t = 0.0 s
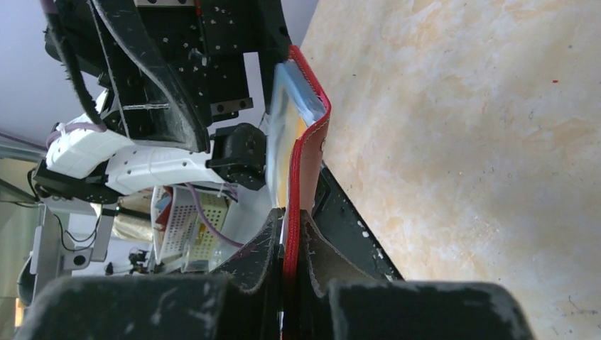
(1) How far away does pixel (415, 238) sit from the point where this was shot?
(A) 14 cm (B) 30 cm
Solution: (B)
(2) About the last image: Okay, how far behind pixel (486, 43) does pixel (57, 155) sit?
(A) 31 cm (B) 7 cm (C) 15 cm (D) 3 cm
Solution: (C)
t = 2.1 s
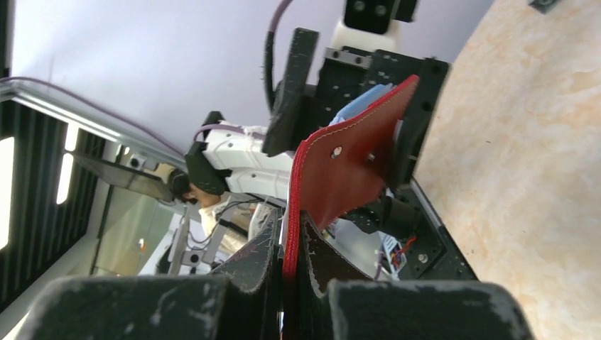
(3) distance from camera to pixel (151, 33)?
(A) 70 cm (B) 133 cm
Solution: (A)
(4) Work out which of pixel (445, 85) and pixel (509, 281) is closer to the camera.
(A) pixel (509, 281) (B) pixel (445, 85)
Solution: (A)
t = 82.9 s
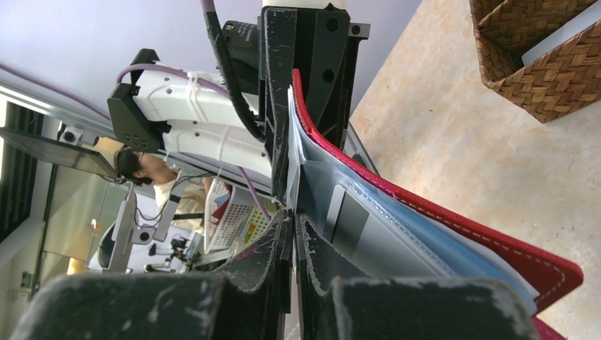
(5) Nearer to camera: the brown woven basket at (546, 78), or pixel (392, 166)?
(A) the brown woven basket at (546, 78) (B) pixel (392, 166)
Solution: (A)
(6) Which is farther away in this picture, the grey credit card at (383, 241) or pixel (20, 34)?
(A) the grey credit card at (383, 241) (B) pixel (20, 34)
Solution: (B)
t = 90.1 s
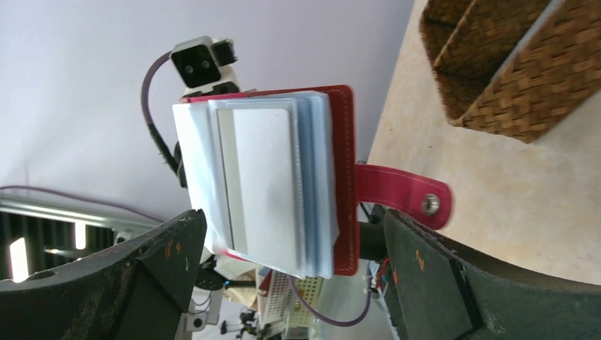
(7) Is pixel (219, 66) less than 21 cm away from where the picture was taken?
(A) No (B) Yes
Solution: (A)
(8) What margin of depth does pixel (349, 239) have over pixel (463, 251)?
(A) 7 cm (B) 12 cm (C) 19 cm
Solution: (A)
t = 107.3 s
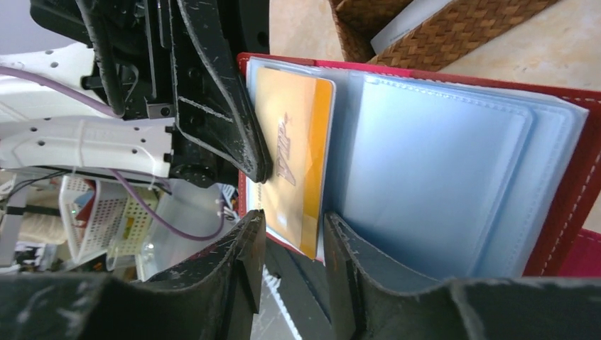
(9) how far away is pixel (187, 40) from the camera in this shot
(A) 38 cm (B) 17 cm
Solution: (B)
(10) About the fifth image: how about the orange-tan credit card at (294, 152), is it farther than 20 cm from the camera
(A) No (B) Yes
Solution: (A)
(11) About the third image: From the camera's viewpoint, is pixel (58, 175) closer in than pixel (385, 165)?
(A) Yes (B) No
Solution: (B)
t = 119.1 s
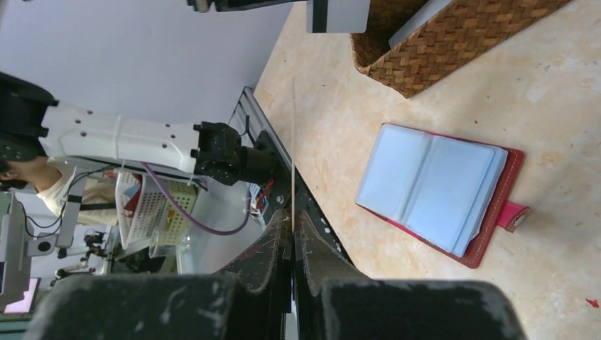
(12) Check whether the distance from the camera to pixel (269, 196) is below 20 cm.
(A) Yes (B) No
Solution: (B)
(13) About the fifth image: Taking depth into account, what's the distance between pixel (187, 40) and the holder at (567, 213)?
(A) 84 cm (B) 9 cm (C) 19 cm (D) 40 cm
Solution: (C)
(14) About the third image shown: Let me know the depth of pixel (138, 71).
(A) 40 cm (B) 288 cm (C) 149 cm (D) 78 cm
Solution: (A)
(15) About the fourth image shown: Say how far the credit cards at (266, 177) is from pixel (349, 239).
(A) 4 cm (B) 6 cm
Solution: (B)
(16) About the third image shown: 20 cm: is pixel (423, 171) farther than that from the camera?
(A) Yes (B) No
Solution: (A)
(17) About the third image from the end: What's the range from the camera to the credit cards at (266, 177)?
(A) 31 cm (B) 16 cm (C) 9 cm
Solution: (B)
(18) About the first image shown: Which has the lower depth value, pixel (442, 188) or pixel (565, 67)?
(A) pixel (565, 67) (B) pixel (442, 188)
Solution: (A)
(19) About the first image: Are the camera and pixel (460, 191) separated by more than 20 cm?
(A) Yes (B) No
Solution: (A)
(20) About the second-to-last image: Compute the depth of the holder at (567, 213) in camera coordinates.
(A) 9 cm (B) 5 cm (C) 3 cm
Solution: (A)
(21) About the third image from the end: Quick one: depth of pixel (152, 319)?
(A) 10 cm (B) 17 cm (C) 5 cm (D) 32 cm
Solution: (A)
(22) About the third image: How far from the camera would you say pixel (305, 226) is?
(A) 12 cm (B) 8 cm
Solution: (A)
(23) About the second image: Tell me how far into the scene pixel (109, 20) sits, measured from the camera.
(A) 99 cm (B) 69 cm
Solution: (B)
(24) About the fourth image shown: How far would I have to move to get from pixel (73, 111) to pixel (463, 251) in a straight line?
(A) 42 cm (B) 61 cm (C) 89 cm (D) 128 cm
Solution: (C)
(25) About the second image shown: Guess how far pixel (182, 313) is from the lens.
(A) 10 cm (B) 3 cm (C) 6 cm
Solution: (B)
